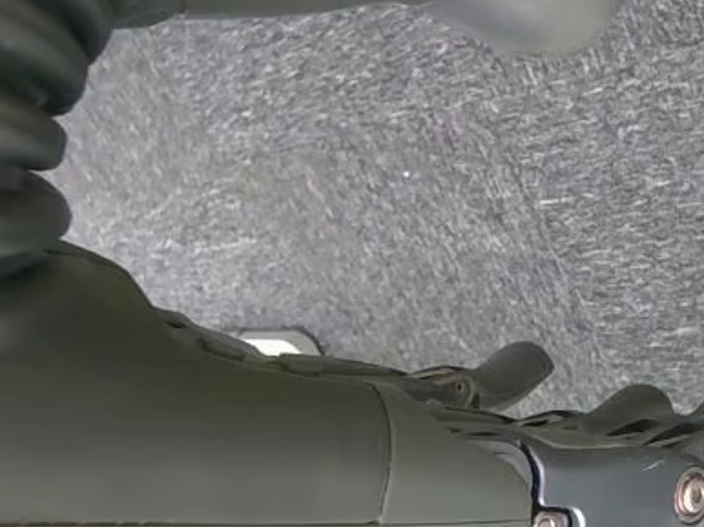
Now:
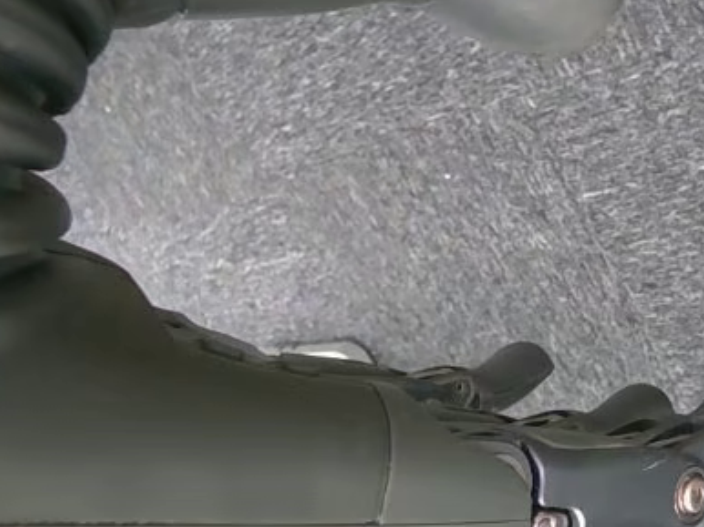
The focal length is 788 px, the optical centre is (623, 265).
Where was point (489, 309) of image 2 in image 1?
[440, 307]
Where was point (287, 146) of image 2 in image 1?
[245, 132]
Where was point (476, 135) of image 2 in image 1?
[438, 136]
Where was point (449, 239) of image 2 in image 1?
[404, 236]
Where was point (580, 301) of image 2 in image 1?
[532, 306]
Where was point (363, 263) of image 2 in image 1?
[316, 253]
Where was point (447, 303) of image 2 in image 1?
[399, 299]
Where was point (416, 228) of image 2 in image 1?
[372, 223]
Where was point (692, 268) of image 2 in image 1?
[643, 281]
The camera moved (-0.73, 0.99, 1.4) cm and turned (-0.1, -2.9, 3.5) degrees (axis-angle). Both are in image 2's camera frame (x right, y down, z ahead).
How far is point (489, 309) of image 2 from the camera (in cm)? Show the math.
In image 1: (440, 307)
Lens distortion: small
With the camera's turn undone = (440, 307) rotated by (0.1, 2.9, -3.5) degrees = (484, 315)
Parallax in y = 315 - 309 = 6 px, too small to triangulate
Depth ≈ 105.4 cm
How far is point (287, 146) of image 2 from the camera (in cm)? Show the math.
In image 1: (245, 132)
Lens distortion: small
With the camera's turn undone = (245, 132) rotated by (0.1, 2.9, -3.5) degrees = (286, 155)
Parallax in y = 155 - 146 = 9 px, too small to triangulate
Depth ≈ 104.7 cm
